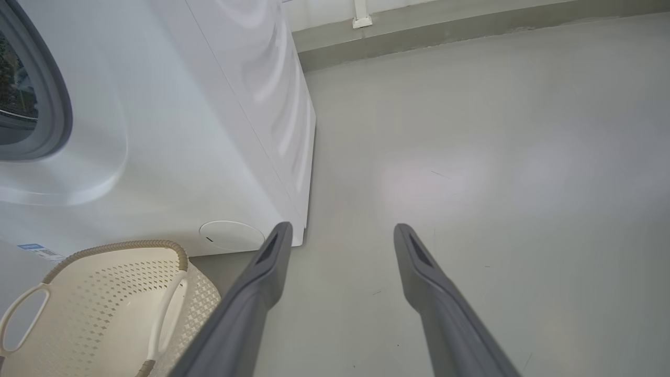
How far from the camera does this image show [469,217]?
1.415 ft

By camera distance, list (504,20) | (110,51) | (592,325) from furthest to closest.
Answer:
(504,20)
(592,325)
(110,51)

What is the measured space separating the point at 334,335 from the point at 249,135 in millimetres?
297

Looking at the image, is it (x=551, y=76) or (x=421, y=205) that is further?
(x=551, y=76)

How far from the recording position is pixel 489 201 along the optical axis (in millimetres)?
441

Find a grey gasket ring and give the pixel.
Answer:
(53, 104)

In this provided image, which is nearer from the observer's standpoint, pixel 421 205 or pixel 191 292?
pixel 191 292

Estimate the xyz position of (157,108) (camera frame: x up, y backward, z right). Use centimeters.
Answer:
(7.6, -24.0, -17.0)

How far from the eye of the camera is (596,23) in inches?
29.43

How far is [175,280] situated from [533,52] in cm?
101.8

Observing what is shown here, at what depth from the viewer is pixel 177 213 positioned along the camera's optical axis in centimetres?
37.2

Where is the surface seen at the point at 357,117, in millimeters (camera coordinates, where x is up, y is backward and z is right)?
(193, -699, 61)

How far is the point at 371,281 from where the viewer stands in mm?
398

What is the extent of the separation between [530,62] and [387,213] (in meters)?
0.629

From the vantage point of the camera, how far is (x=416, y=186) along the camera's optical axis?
1.642 ft

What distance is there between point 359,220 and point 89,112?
40.4cm

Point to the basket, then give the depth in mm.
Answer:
(121,246), 396 mm

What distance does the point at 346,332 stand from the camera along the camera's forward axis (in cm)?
35.9

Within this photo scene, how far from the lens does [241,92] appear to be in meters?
0.300
